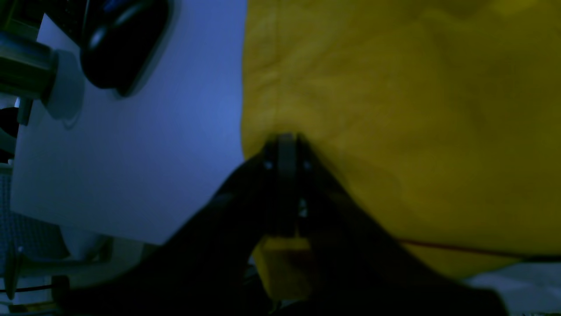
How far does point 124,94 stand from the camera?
0.200 meters

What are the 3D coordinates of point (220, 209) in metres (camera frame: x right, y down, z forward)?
(-0.019, 0.014, 0.070)

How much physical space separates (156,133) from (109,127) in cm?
7.9

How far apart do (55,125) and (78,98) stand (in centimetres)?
6.6

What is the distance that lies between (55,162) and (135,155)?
17.6cm

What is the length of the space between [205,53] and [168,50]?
0.043 m

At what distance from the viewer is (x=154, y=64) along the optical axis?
0.576 feet

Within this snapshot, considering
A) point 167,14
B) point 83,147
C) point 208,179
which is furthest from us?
point 83,147

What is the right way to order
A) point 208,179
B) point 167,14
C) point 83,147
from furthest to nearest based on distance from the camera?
1. point 83,147
2. point 167,14
3. point 208,179

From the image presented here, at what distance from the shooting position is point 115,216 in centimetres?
19.4

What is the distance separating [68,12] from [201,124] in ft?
0.883

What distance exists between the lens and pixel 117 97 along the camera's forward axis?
0.207 meters

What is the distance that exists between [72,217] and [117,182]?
3.91 inches

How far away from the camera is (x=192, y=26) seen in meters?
0.153

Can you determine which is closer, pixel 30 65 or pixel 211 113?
pixel 211 113

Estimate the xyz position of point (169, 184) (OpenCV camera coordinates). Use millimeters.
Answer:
(-75, 16, 155)

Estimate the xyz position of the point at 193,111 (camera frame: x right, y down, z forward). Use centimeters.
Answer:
(-5.6, -3.0, 14.6)

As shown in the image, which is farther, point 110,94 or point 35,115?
point 35,115

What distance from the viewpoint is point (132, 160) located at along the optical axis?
0.604 ft

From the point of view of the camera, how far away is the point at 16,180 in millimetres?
335

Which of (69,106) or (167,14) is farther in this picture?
(69,106)

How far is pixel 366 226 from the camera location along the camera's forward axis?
2.63 inches

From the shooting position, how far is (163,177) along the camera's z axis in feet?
0.522
